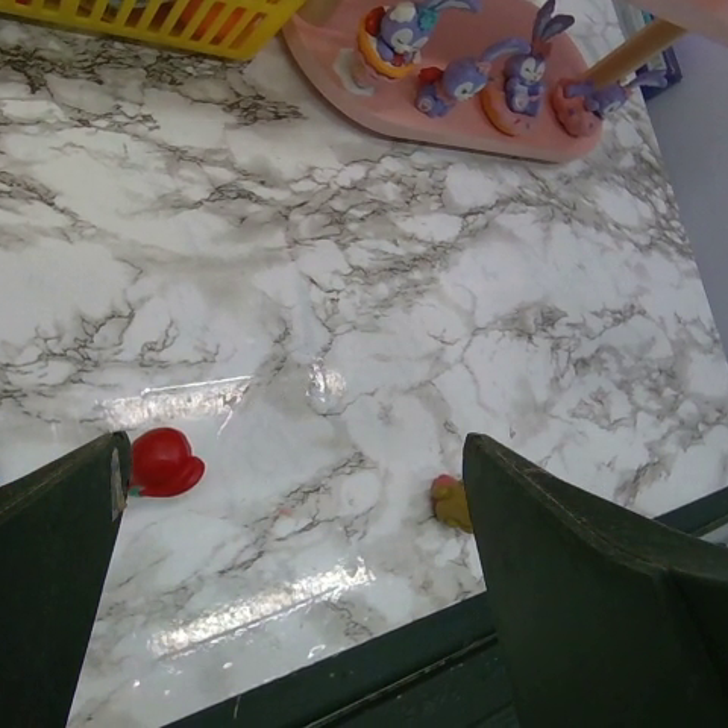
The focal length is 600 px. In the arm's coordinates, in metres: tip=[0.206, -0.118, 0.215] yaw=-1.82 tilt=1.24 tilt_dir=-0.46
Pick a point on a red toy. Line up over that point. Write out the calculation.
Red toy: at (166, 470)
Where the gripper would land: (113, 505)
Gap right in the image ≈ 0.014 m
Gap up in the image ≈ 0.014 m
Image right, in the arm's axes = (cos(yaw), sin(yaw)) = (cos(-1.82), sin(-1.82)) = (-0.247, -0.969)
Image up, in the arm's axes = (-sin(yaw), cos(yaw)) = (0.969, -0.247)
Move = gap right × image right + gap up × image up = 0.014 × (-0.247, -0.969) + 0.014 × (0.969, -0.247) = (0.010, -0.017) m
New position = tip + move = (0.206, -0.118) + (0.010, -0.017) = (0.216, -0.135) m
Length of the move = √(0.010² + (-0.017)²) = 0.01972 m
Lined up already (within 0.02 m)? 0.01972 < 0.02, so yes
